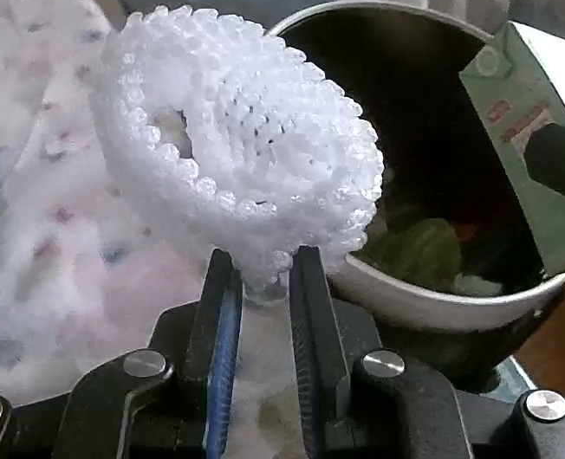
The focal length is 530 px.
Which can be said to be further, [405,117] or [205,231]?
[405,117]

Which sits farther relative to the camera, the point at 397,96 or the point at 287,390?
the point at 397,96

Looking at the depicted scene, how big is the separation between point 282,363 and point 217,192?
0.312 ft

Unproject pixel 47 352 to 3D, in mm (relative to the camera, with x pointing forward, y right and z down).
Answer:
(181, -85, 48)

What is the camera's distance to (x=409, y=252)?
1.019ft

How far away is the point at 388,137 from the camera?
36.5 centimetres

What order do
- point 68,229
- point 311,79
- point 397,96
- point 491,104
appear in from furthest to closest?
1. point 397,96
2. point 68,229
3. point 491,104
4. point 311,79

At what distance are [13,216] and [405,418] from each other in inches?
7.53

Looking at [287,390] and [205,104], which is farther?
[287,390]

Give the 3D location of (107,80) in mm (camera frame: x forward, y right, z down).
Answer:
(126, -44, -37)

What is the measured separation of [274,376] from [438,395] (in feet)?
0.403

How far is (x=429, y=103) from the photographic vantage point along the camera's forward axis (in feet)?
1.126

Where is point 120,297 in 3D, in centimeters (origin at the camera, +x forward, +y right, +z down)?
(19.8, -6.1, 2.7)

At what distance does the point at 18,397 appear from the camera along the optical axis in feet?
0.556

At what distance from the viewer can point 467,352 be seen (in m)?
0.228

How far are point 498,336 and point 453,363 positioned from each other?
0.025 meters

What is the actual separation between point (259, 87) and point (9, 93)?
17.4cm

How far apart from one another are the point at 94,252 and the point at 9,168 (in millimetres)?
61

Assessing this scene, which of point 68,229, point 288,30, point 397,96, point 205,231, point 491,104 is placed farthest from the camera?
point 397,96

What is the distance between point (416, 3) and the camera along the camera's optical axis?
1.170 feet

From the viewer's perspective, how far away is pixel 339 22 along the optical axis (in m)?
0.297

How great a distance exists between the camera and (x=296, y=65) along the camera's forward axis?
0.463 feet

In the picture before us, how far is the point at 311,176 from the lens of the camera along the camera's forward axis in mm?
128
